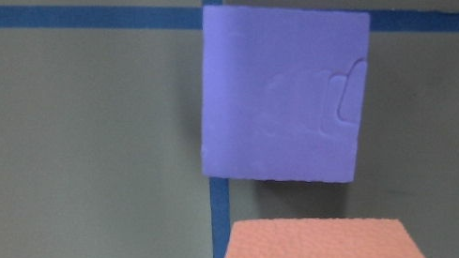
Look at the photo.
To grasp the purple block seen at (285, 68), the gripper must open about 57 millimeters.
